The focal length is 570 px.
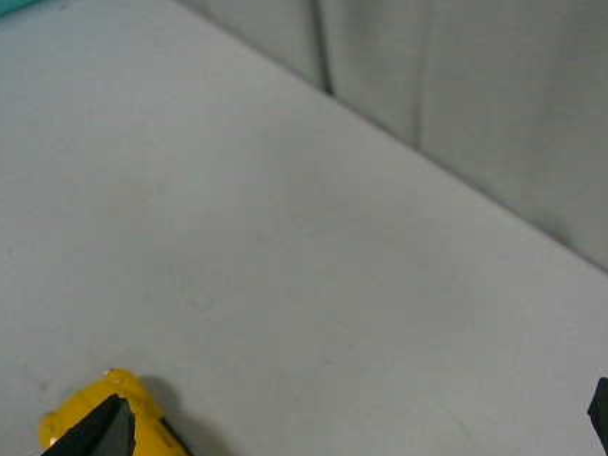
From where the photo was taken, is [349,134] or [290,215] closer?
[290,215]

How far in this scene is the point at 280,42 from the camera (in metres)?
0.41

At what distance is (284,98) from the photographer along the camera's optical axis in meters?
0.42

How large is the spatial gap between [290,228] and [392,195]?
0.218 ft

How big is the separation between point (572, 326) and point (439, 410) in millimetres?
87

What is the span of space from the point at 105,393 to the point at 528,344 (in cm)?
20.2

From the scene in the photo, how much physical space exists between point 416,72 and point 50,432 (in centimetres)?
26.3

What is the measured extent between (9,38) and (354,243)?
1.170 ft

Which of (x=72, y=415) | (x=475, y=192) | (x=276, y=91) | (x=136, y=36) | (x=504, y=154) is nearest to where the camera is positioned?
(x=72, y=415)

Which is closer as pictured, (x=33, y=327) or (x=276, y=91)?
(x=33, y=327)

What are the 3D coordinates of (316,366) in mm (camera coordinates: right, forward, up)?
(6, 275, -68)

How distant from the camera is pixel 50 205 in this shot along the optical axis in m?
0.35

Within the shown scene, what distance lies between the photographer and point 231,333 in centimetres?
28.8

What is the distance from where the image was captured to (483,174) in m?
0.33

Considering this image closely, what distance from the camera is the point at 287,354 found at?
28.0 cm

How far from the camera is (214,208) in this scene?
1.141 feet

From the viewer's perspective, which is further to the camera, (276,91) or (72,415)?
(276,91)

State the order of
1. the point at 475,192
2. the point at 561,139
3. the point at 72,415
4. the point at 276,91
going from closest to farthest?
1. the point at 72,415
2. the point at 561,139
3. the point at 475,192
4. the point at 276,91

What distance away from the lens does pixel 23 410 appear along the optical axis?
261 millimetres

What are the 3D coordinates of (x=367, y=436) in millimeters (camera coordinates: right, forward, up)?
(29, 251, -94)

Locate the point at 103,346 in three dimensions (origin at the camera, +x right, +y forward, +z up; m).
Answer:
(-0.102, 0.284, -0.060)

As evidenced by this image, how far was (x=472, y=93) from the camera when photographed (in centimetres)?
29.7

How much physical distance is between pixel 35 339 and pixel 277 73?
25.8cm
